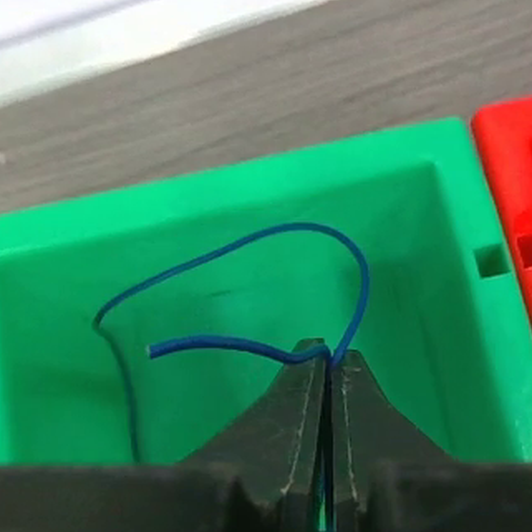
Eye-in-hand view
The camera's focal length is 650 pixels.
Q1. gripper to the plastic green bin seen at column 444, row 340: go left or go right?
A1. Right for the plastic green bin seen at column 444, row 340.

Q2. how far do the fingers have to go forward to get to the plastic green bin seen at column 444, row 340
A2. Roughly 0.020 metres.

